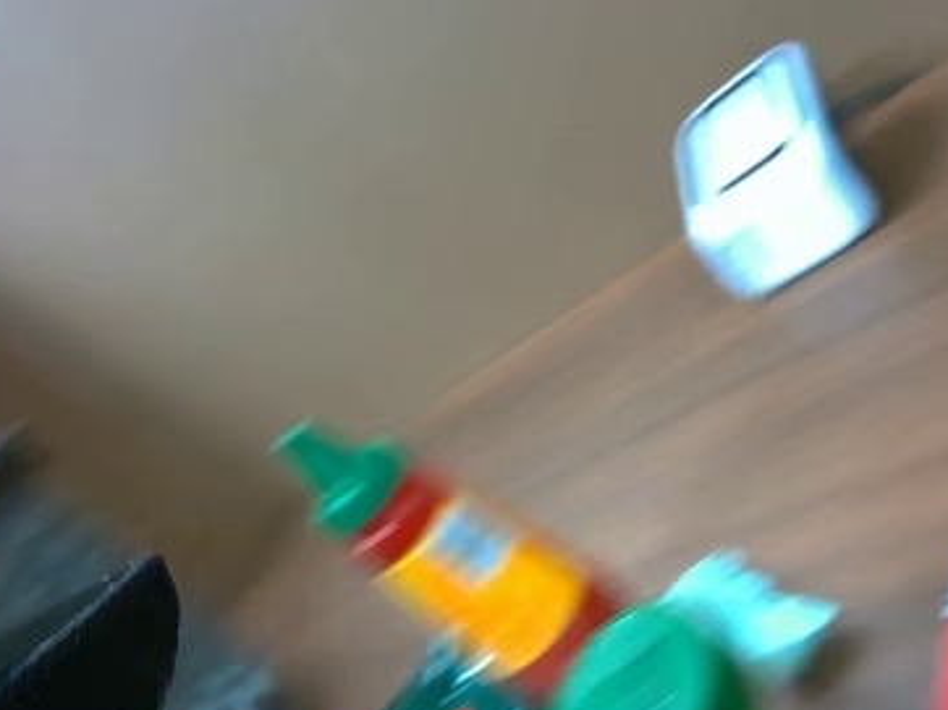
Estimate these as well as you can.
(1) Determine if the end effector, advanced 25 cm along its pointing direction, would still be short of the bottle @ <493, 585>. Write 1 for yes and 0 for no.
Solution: 0
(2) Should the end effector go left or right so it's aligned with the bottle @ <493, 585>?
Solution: left
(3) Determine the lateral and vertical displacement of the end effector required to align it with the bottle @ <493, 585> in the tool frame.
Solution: 4.0 cm left, 18.2 cm down
